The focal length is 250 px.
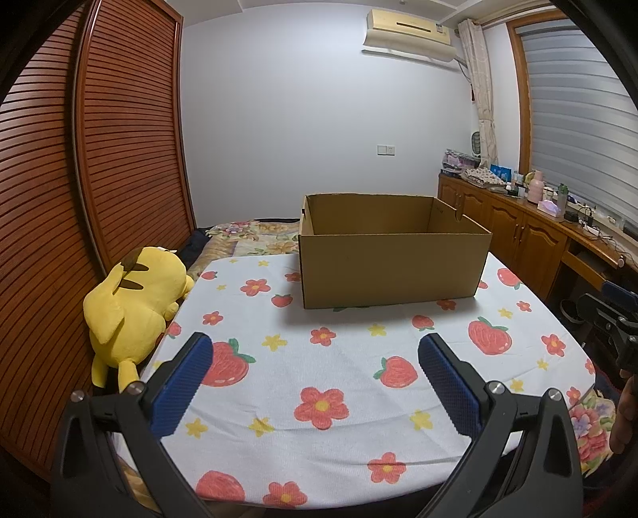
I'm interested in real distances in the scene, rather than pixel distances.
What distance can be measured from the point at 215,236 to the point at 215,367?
110.7 cm

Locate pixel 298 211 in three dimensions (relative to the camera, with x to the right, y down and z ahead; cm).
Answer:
(-17.3, -49.8, 227.9)

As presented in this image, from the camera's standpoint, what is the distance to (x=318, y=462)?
0.552 ft

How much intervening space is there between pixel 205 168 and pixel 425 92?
7.277ft

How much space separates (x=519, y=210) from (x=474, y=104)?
140.6cm

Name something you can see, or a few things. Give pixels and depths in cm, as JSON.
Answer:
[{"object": "rectangular cardboard box", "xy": [393, 265], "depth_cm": 33.5}]

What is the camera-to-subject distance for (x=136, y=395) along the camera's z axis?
0.055m

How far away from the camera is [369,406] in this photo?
222mm

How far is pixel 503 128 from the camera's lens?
143.5 cm

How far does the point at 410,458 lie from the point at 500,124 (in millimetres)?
2478

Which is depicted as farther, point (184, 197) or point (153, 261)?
point (184, 197)

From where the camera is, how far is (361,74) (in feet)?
5.472

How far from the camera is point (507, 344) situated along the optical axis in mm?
265

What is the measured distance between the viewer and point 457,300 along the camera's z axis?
0.370 metres

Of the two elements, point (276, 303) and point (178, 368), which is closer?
point (178, 368)

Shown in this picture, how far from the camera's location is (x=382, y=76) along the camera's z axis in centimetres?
167.5

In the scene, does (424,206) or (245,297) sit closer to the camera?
(245,297)

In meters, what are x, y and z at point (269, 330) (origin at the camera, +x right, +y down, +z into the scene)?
(-0.067, 0.094, 0.332)
